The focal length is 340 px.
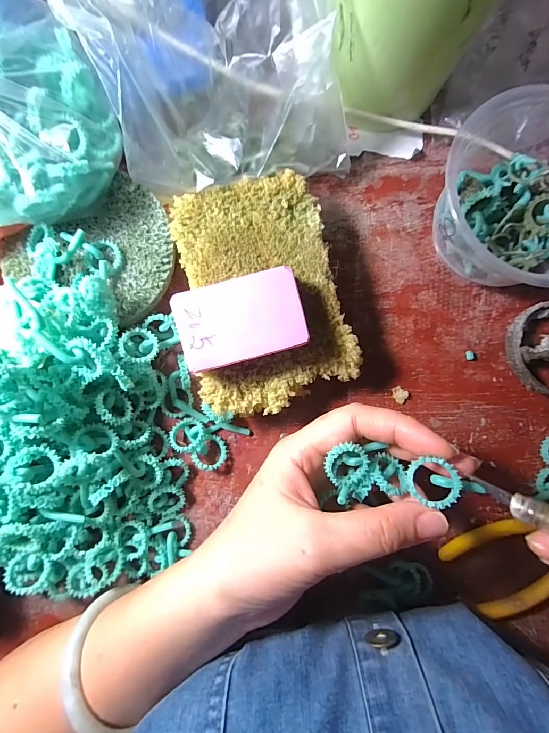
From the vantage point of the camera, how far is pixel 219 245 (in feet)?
0.680

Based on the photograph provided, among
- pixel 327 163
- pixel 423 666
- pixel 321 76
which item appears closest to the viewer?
pixel 423 666

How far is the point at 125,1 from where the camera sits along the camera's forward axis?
0.165 m

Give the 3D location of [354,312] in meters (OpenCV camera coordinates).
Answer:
(0.057, -0.039, 0.247)

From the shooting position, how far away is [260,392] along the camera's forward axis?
0.211 meters

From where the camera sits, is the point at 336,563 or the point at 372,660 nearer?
the point at 336,563

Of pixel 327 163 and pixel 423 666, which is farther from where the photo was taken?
pixel 327 163

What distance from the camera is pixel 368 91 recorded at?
226 millimetres

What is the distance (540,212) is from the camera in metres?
0.226

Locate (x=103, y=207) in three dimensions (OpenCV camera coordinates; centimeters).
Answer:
(-11.3, -10.5, 22.8)

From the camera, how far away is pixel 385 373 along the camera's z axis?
244mm

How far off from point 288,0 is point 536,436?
308mm

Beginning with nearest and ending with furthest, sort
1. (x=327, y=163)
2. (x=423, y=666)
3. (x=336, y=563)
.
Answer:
(x=336, y=563)
(x=423, y=666)
(x=327, y=163)

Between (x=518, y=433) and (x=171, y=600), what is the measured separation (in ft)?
0.803

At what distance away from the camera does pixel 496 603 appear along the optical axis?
0.226m

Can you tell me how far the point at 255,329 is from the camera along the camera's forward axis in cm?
18.6

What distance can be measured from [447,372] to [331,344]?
9.8 cm

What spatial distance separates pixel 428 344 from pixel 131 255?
8.34 inches

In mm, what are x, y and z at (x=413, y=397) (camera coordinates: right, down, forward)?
(98, 22, 243)

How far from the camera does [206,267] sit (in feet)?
0.674

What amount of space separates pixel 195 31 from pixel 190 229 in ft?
0.365

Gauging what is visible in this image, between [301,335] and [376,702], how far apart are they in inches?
6.86

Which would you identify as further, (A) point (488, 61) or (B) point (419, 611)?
(A) point (488, 61)
